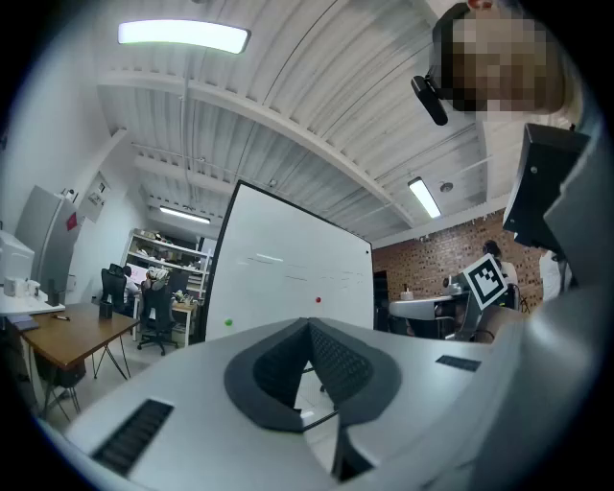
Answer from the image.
Question: How distant is the surface at (392, 281) from the surface at (402, 222) in m?
Answer: 1.62

Question: The surface at (402, 222) is further than the surface at (225, 293) by how much in m?
Answer: 2.96

Question: Can you see whether the surface at (392, 281) or the surface at (299, 244) is farther from the camera?
Answer: surface at (392, 281)

Question: Which is farther away in this picture, the surface at (318, 131) or the surface at (413, 278)?
Answer: surface at (413, 278)

Question: Depth reading at the surface at (426, 292) in m?
Answer: 2.83

